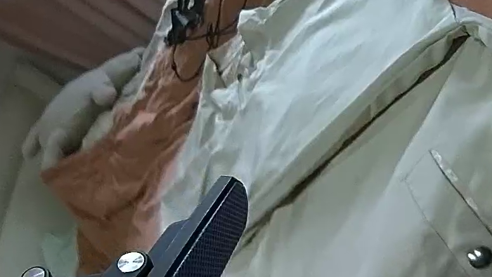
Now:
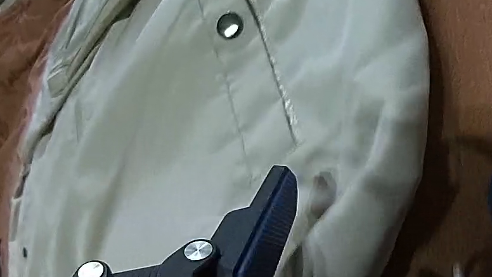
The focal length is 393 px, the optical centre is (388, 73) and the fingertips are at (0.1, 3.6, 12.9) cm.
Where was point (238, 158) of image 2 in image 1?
out of view
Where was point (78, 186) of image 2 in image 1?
out of view
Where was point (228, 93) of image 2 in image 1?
out of view
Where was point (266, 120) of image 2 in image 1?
out of view
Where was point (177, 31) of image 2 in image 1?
[423, 264]
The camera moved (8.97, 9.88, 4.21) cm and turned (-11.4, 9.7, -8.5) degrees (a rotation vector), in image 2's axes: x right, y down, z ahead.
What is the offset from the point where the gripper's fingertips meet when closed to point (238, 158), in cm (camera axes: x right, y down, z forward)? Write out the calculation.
Same point in image 1: out of view, so can't triangulate
Depth by eye ≈ 16.1 cm
Right of the camera ≈ -6.6 cm
Down from the camera ≈ 3.8 cm
Offset = (right, down, depth) - fingertips = (-6.6, 3.8, 16.1) - (0.1, 3.6, 12.9) = (-6.7, 0.2, 3.2) cm
Between the fingers? no
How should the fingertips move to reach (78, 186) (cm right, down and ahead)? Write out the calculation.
Same point in image 1: out of view, so can't triangulate
Depth by eye ≈ 18.9 cm
Right of the camera ≈ -20.4 cm
Down from the camera ≈ 7.4 cm
Offset = (right, down, depth) - fingertips = (-20.4, 7.4, 18.9) - (0.1, 3.6, 12.9) = (-20.5, 3.8, 6.0) cm
Between the fingers? no
